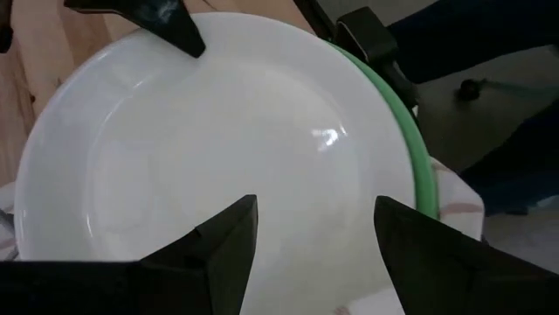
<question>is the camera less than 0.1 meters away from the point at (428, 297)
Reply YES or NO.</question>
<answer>YES</answer>
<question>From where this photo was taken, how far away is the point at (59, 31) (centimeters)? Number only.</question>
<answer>31.0</answer>
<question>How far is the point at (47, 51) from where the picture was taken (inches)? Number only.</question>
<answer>11.9</answer>
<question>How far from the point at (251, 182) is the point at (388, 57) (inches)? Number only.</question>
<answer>5.4</answer>
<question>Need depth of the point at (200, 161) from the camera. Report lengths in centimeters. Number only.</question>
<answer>21.9</answer>
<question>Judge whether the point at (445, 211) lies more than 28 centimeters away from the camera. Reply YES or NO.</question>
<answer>NO</answer>
